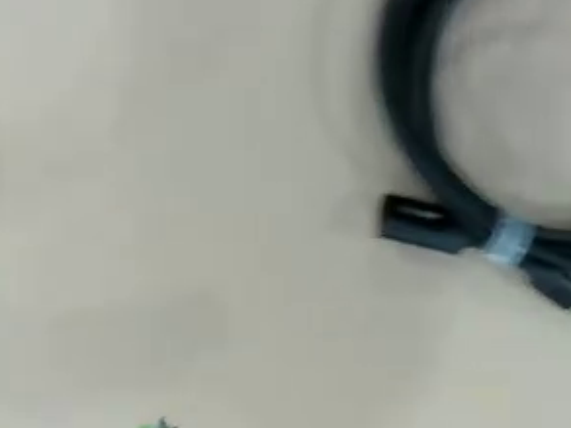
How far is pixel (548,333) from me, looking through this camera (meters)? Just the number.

0.250

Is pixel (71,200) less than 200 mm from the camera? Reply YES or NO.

NO.

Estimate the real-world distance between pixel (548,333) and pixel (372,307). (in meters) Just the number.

0.067

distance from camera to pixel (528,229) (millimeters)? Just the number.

232

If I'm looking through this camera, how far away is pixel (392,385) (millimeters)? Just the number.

261

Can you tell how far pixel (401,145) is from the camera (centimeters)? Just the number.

23.9

